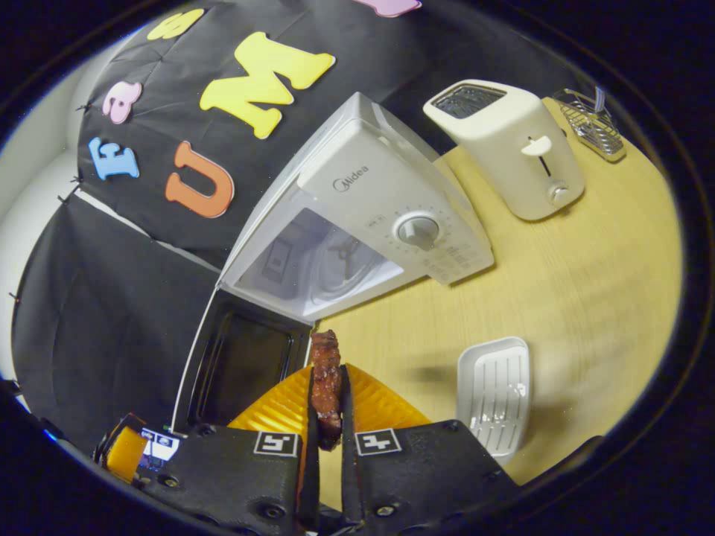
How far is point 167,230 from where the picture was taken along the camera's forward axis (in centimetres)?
83.6

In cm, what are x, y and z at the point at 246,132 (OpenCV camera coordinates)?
(-30.5, -46.2, 54.1)

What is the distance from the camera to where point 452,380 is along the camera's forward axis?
243 mm

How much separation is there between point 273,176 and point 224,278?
1.501 ft

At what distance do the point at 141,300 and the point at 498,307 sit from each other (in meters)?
1.22

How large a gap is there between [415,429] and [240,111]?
794 mm

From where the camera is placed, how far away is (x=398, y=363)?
31.6 cm

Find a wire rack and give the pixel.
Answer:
[590, 122]

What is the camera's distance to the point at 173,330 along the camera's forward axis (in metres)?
0.82

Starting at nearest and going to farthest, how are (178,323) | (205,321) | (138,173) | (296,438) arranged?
(296,438) → (205,321) → (138,173) → (178,323)

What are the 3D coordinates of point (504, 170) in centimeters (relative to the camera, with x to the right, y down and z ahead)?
(16.9, -12.1, 20.8)

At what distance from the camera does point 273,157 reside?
614 millimetres

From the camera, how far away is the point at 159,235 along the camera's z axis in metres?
0.86

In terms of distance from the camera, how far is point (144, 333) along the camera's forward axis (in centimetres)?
78.6

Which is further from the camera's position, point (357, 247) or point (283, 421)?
point (357, 247)

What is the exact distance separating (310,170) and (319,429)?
7.80 inches

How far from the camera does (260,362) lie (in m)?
0.39

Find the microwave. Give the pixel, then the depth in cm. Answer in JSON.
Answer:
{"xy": [360, 217], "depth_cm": 21.8}

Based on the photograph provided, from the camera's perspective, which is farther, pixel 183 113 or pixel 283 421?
pixel 183 113
